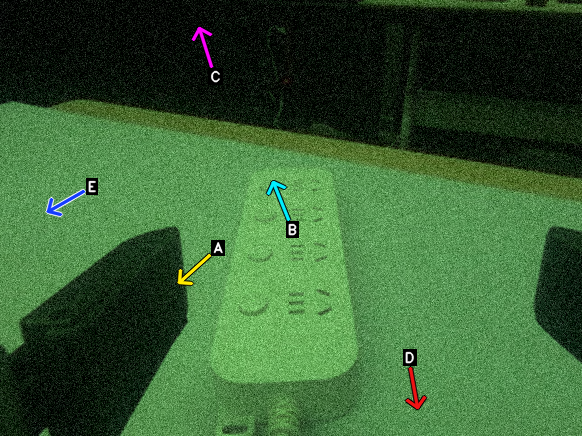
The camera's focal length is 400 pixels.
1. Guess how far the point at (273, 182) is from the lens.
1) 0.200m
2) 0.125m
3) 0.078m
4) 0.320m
4)
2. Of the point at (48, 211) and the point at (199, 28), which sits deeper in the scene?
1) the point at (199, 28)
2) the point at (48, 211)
1)
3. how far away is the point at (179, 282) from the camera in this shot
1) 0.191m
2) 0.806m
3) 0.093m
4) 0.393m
3)
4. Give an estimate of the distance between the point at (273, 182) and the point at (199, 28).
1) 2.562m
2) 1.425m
2)
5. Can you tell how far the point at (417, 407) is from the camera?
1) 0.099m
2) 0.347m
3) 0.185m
3)
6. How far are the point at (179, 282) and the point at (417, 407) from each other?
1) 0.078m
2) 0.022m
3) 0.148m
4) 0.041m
3)
